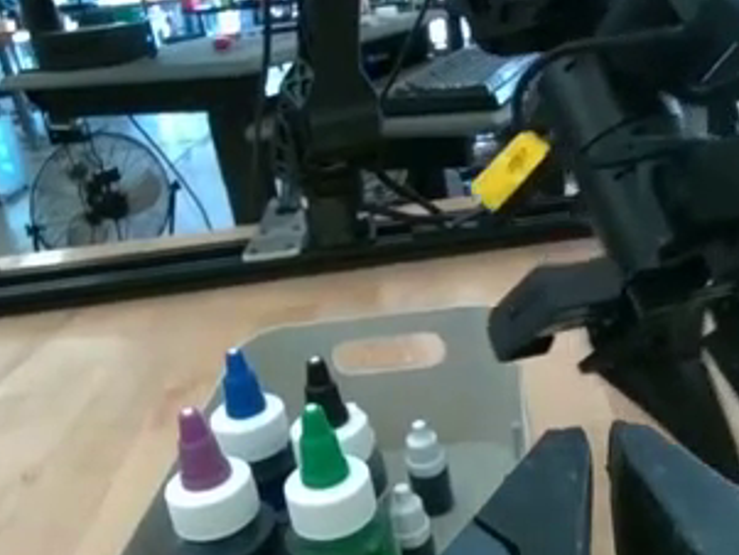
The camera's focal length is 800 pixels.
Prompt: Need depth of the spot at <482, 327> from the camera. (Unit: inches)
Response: 15.9 inches.

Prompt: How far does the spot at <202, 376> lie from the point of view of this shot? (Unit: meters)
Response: 0.578 meters.

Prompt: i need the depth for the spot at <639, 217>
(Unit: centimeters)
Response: 30.4 centimeters.

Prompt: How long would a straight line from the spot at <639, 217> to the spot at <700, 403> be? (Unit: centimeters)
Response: 7.9 centimeters.

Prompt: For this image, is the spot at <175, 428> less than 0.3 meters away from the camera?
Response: No.

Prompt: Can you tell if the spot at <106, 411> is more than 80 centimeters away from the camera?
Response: No.

